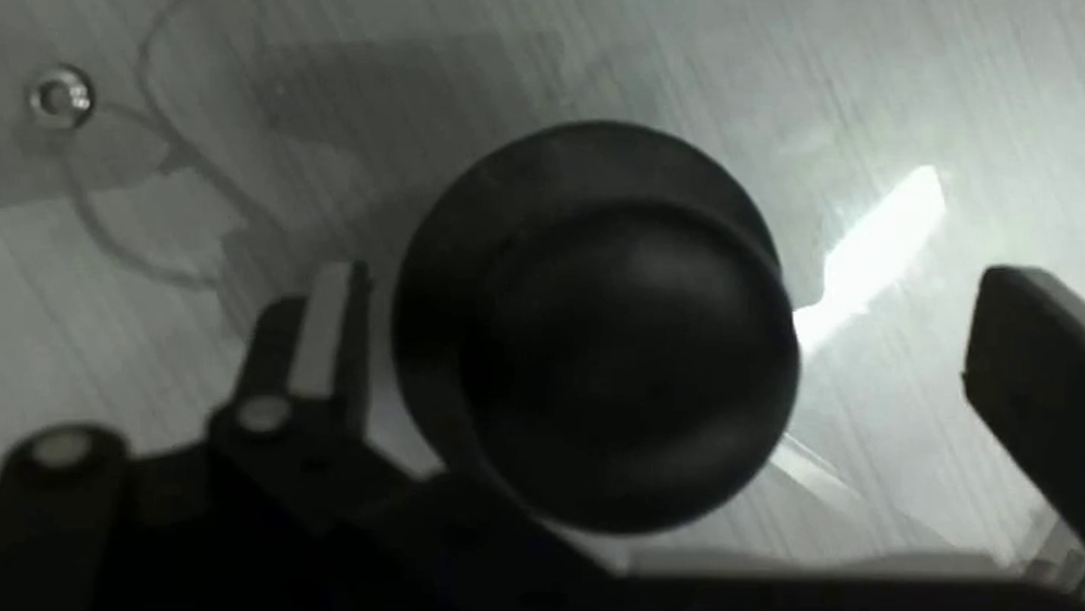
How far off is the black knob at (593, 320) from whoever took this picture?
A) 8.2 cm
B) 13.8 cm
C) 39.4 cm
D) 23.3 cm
B

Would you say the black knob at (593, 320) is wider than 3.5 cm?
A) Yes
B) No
A

